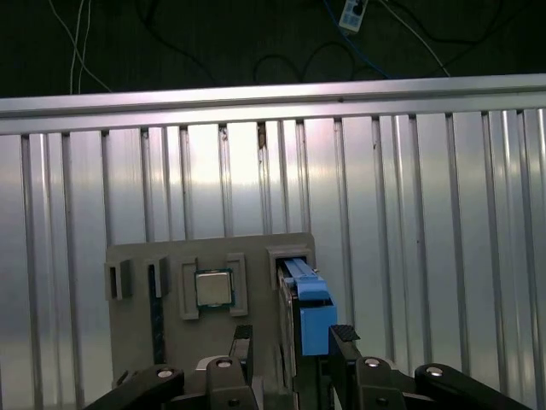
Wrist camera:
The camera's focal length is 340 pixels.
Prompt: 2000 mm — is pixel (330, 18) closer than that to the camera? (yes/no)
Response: Yes

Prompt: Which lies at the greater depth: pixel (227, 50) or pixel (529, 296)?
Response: pixel (227, 50)

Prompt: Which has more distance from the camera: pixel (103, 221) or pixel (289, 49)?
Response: pixel (289, 49)

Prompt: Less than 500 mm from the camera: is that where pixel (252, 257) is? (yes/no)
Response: Yes

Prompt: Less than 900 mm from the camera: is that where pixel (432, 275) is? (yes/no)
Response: Yes

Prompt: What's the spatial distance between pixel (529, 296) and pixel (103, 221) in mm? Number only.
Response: 455

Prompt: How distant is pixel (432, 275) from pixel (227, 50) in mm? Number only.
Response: 1089

